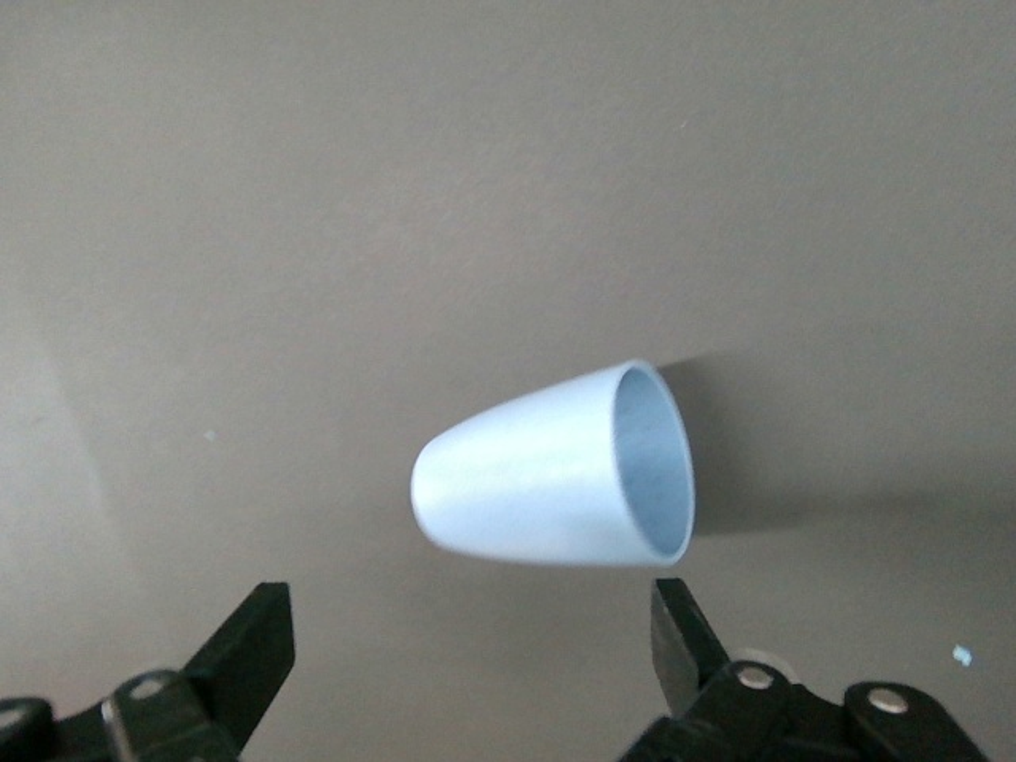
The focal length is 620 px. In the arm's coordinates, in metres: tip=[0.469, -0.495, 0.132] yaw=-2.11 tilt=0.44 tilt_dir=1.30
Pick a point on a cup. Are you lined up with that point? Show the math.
Cup: pixel (569, 475)
Spot straight below the gripper: (561, 523)
Error right in the picture ≈ 0.003 m
Error up in the picture ≈ 0.019 m
Picture right, in the arm's axes = (cos(yaw), sin(yaw)) = (cos(-2.11), sin(-2.11)) = (-0.513, -0.858)
Picture up, in the arm's axes = (-sin(yaw), cos(yaw)) = (0.858, -0.513)
Move = error right × picture right + error up × picture up = 0.003 × (-0.513, -0.858) + 0.019 × (0.858, -0.513) = (0.015, -0.012) m
Goal = tip + move = (0.469, -0.495) + (0.015, -0.012) = (0.484, -0.507) m
Length of the move = √(0.015² + (-0.012)²) = 0.019 m
Lined up (within 0.02 m)? 0.019 < 0.02, so yes
